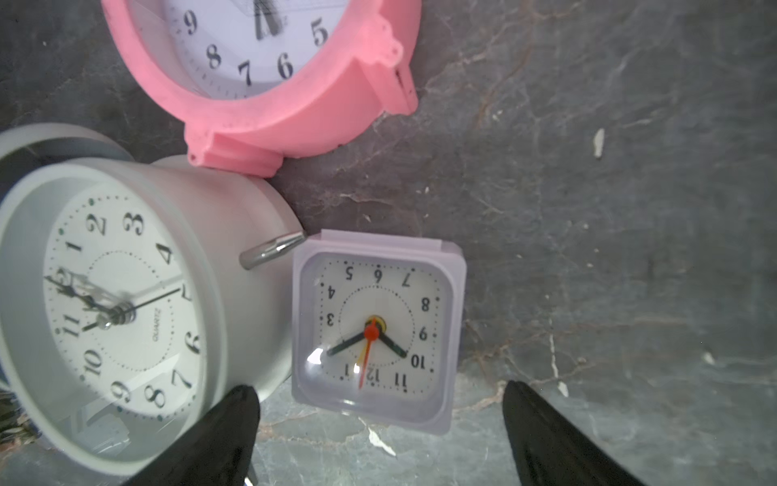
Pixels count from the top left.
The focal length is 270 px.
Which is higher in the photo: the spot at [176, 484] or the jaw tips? The jaw tips are higher in the photo.
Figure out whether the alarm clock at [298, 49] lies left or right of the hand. My answer: left.
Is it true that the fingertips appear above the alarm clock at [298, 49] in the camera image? No.
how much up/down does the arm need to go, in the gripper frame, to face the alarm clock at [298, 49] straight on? Nudge it 101 mm up.
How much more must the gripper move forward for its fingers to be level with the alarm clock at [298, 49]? 47 mm more.
